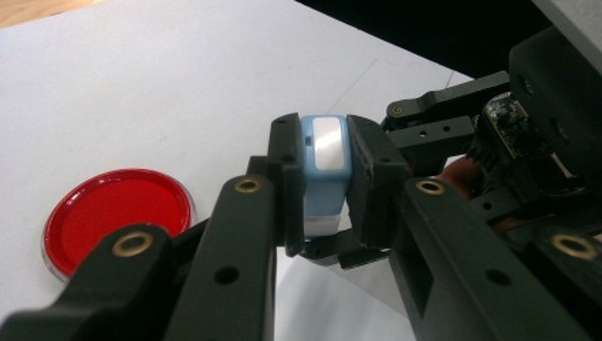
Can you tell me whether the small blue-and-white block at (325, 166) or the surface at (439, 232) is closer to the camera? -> I'd say the surface at (439, 232).
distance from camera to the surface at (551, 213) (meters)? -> The camera is 0.118 meters from the surface at (551, 213).
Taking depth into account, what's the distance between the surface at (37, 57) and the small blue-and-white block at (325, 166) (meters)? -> My estimate is 0.309 meters.
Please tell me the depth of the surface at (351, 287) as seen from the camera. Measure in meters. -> I'd estimate 0.192 meters.
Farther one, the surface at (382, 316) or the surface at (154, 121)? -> Looks like the surface at (154, 121).
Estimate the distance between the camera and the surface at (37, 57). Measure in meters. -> Its depth is about 0.269 meters.
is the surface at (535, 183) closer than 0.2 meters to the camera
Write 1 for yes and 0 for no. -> 1
